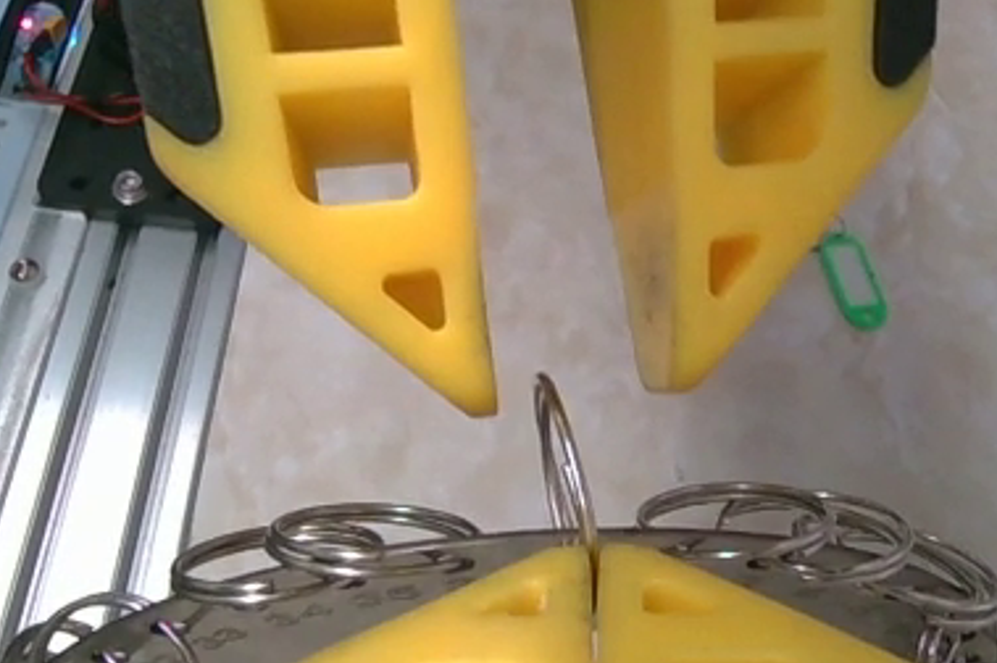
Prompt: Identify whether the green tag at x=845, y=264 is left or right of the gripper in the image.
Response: Confirmed: right.

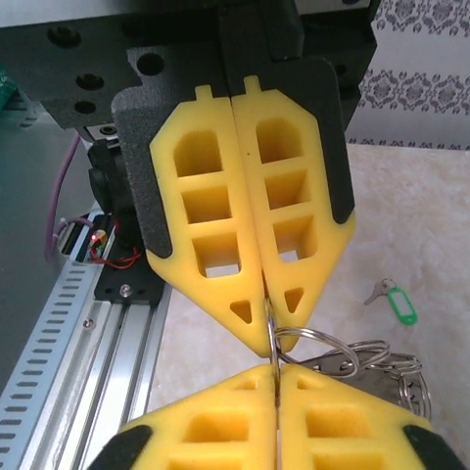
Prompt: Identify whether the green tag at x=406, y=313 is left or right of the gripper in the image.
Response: Confirmed: right.

